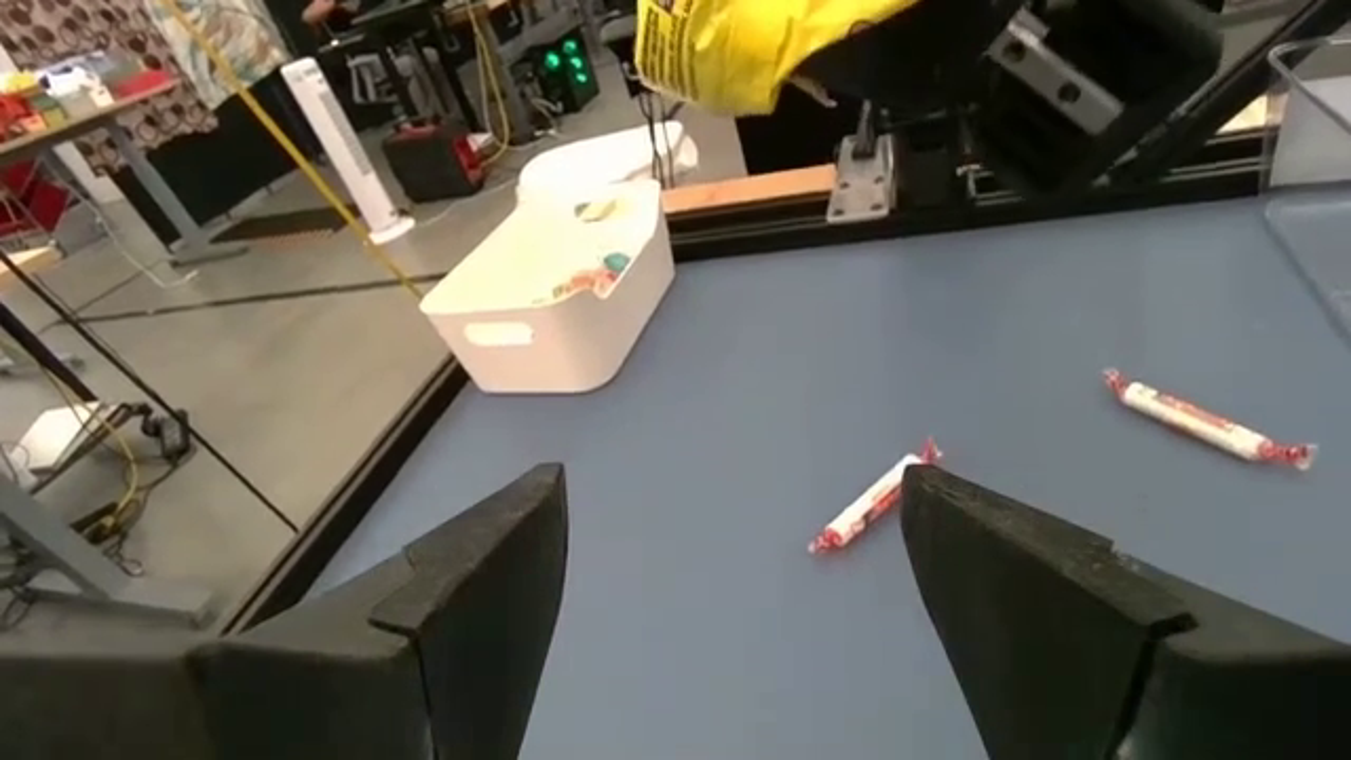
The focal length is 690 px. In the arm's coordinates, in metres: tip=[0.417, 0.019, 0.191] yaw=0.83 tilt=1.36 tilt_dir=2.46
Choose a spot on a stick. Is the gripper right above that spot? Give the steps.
Stick: at (872, 503)
Where the gripper would land: below the image
Gap right in the image ≈ 0.040 m
Gap up in the image ≈ 0.169 m
Image right, in the arm's axes = (cos(yaw), sin(yaw)) = (cos(0.83), sin(0.83)) = (0.675, 0.738)
Image up, in the arm's axes = (-sin(yaw), cos(yaw)) = (-0.738, 0.675)
Move = gap right × image right + gap up × image up = 0.040 × (0.675, 0.738) + 0.169 × (-0.738, 0.675) = (-0.098, 0.144) m
Target = tip + move = (0.417, 0.019) + (-0.098, 0.144) = (0.319, 0.163) m
Distance to move = √((-0.098)² + 0.144²) = 0.174 m
Lined up (within 0.02 m)? 0.174 ≥ 0.02, so no
